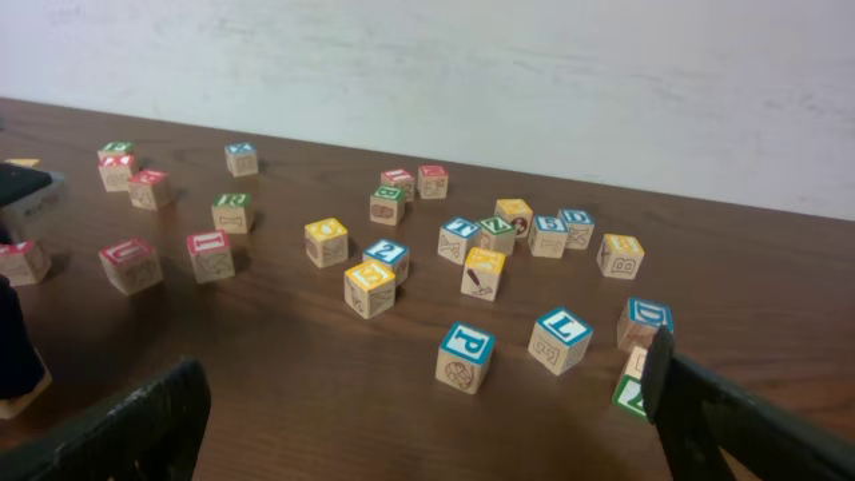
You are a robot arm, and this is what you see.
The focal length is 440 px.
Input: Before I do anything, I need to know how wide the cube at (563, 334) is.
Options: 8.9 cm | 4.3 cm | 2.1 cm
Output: 4.3 cm
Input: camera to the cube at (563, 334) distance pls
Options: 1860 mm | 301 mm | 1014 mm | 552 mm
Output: 301 mm
